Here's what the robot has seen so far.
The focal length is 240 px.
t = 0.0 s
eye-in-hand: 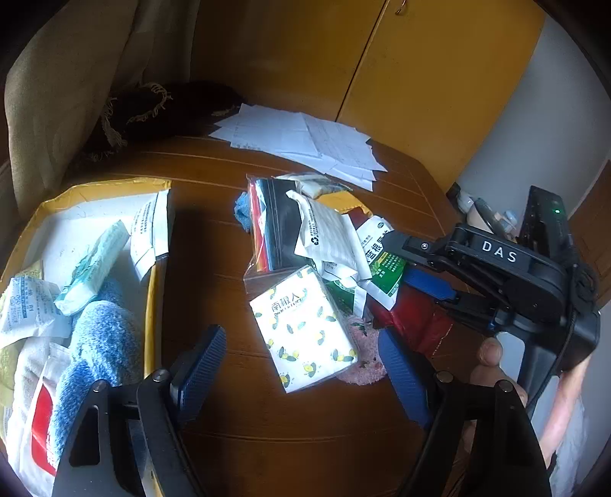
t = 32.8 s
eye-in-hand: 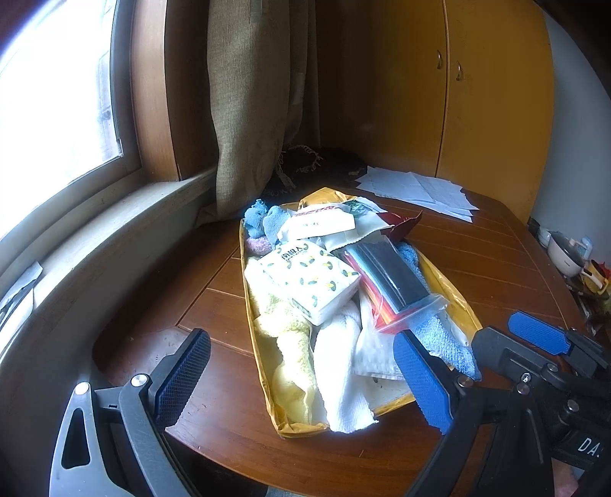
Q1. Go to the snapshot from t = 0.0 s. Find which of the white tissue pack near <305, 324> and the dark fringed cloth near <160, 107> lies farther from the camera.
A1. the dark fringed cloth

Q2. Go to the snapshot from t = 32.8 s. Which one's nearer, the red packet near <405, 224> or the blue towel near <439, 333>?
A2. the blue towel

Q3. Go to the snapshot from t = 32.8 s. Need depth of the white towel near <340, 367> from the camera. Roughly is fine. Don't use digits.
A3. one hundred thirty-five millimetres

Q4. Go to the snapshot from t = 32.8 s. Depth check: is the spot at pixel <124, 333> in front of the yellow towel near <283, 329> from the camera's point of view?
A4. no

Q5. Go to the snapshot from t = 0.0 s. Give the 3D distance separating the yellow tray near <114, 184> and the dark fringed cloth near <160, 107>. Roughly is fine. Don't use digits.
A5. two hundred forty-five millimetres

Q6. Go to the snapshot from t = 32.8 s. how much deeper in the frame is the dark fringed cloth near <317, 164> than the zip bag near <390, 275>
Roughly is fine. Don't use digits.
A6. three hundred sixty-one millimetres

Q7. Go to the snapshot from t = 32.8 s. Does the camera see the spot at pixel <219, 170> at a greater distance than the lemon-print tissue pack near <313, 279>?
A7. yes

